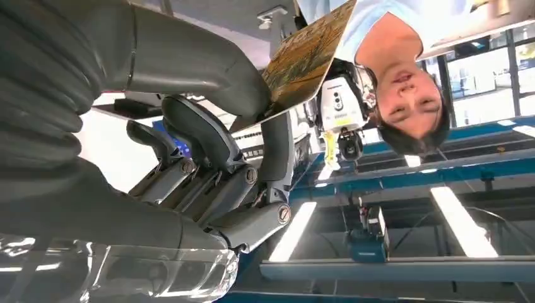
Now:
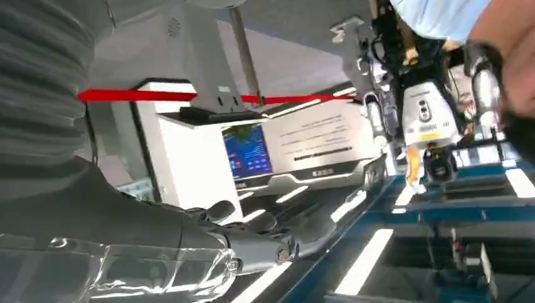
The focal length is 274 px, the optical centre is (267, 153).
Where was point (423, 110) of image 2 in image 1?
[337, 100]
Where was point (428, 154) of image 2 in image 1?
[341, 137]
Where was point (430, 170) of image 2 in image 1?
[343, 150]
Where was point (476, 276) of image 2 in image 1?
[375, 232]
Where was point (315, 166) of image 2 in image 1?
[245, 147]
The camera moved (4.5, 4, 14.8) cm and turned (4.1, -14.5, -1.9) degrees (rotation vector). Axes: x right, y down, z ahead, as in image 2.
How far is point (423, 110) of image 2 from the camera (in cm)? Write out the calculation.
In image 1: (337, 100)
Lens distortion: small
With the camera's turn undone = (337, 100) rotated by (-4.1, 14.5, 1.9) degrees = (418, 119)
Parallax in y = 119 − 110 = 9 px, too small to triangulate
Depth by eye ≈ 157.2 cm
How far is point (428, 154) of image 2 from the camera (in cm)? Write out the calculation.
In image 1: (341, 137)
Lens distortion: small
With the camera's turn undone = (341, 137) rotated by (-4.1, 14.5, 1.9) degrees = (423, 160)
Parallax in y = 160 − 154 = 6 px, too small to triangulate
Depth by eye ≈ 171.0 cm
